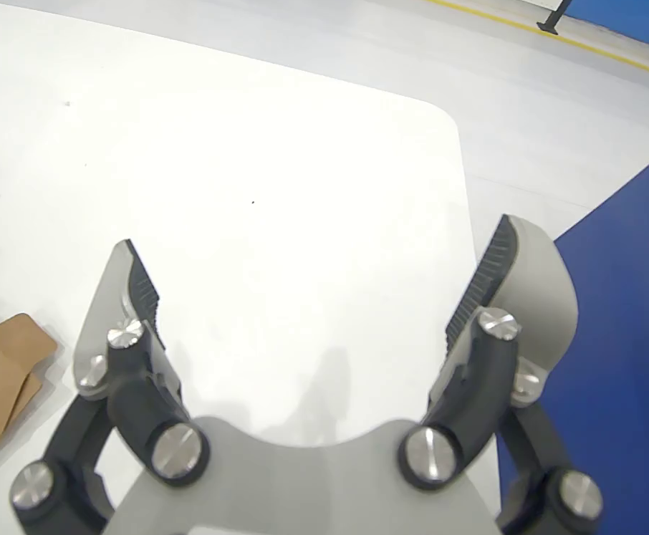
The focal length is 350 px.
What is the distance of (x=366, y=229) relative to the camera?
1.156 feet

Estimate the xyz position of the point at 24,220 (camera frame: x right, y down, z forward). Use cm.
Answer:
(-26.3, -3.9, 27.3)

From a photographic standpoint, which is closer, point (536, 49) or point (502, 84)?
point (502, 84)

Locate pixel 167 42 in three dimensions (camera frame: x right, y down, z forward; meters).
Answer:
(-0.222, -0.323, 0.438)

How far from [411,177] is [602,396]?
26.0 centimetres

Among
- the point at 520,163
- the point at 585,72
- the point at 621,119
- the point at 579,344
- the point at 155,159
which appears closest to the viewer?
the point at 579,344

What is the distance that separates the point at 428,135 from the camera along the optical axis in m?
0.450

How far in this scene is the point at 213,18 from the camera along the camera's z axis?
173.3cm

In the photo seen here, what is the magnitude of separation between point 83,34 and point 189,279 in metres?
0.429

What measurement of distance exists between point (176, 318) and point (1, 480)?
14.4cm

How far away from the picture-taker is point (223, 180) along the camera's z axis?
13.45 inches

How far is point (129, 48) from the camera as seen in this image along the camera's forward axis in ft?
1.365

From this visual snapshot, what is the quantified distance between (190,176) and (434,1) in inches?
117.29

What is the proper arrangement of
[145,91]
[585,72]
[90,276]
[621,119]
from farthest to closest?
[585,72] > [621,119] > [145,91] > [90,276]

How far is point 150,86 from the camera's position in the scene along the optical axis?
15.25 inches

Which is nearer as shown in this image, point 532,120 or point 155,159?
point 155,159

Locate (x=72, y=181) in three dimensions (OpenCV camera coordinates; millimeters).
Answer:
(-240, -81, 301)

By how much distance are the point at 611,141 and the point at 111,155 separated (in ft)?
8.241

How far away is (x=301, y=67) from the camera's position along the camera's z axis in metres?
1.651

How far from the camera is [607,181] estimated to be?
5.657 ft

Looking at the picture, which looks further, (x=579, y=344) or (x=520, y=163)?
(x=520, y=163)

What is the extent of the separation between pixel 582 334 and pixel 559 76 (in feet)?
8.654

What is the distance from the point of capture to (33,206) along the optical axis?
11.04 inches
